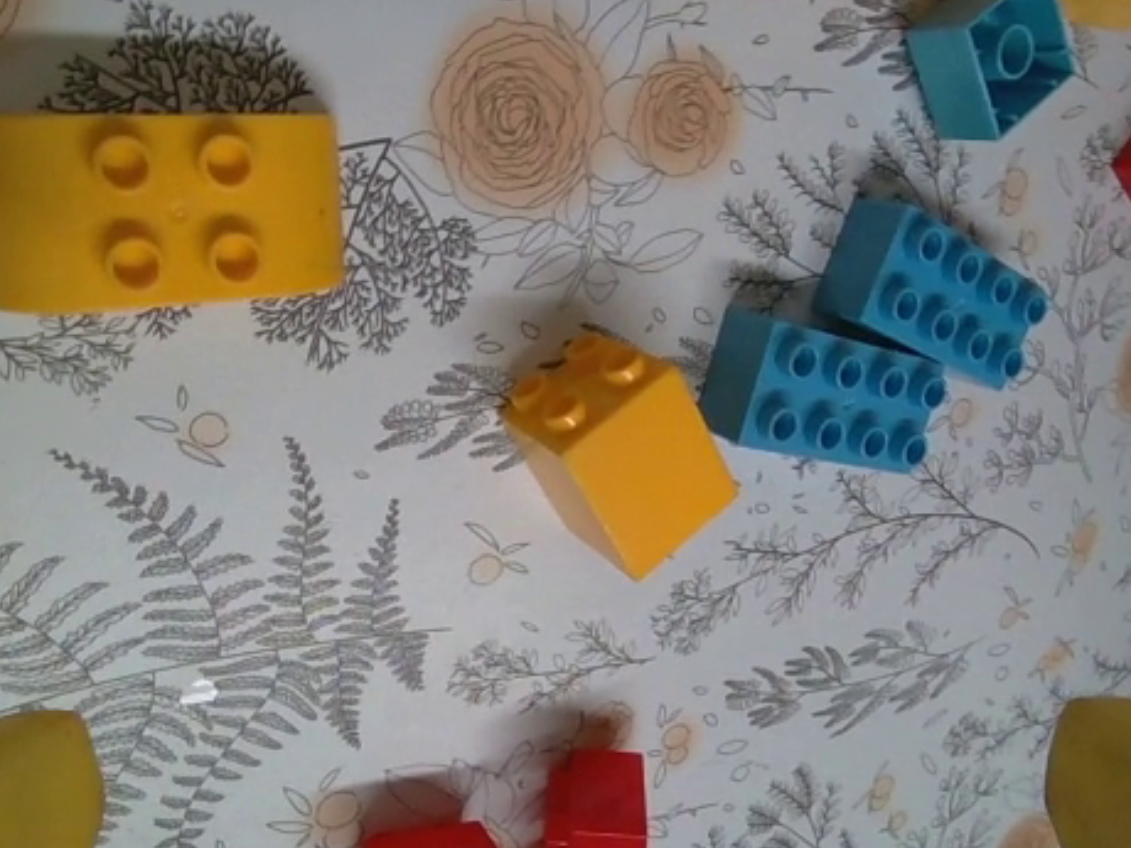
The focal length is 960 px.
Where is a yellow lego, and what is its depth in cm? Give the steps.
Location: (620, 451)
Endpoints: (558, 358), (689, 536)
Size in pixels = sqrt((689 - 558)^2 + (536 - 358)^2) = 221 px
Actual size ≈ 4.9 cm
Distance from the camera = focal length * actual size / size in pixels = 960 * 4.9 / 221 = 21.3 cm
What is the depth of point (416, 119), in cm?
19.3
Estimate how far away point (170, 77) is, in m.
0.171
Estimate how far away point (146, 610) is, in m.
0.193
